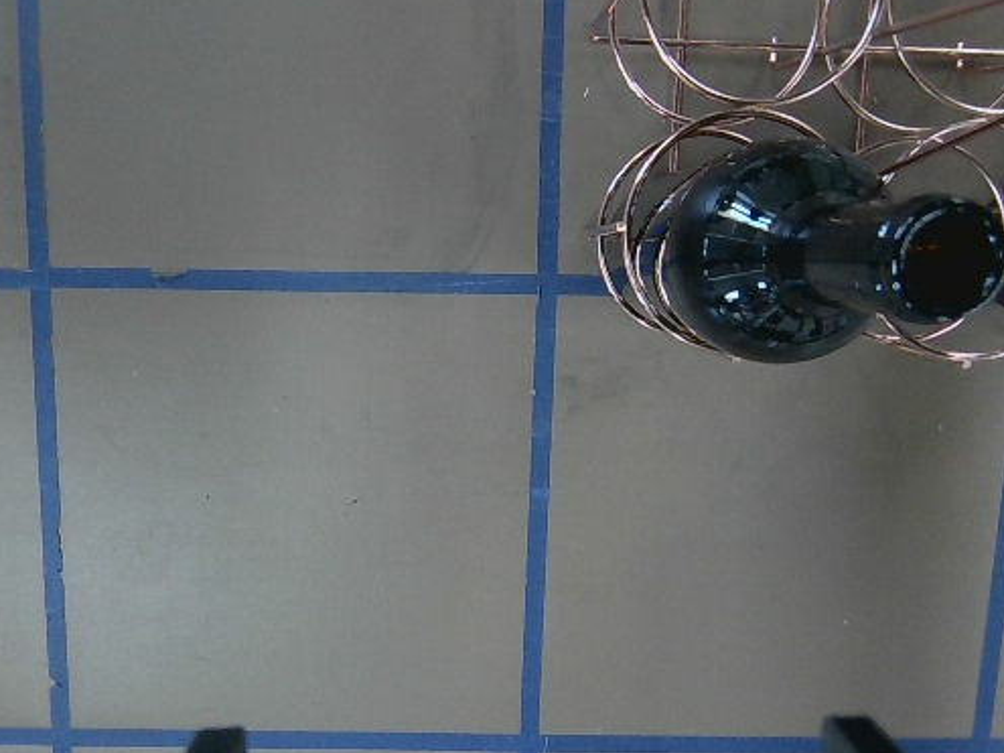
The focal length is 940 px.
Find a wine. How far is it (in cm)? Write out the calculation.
Location: (785, 242)
Edge pixels: (798, 140), (850, 340)
Apparent size = √((850 - 798)² + (340 - 140)²) = 207 px
Physical size ≈ 6.3 cm
Depth = focal length · physical size / apparent size = 940 · 6.3 / 207 = 28.6 cm
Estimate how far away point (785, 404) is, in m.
0.463
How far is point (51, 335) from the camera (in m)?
0.455
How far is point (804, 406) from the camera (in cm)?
46.3
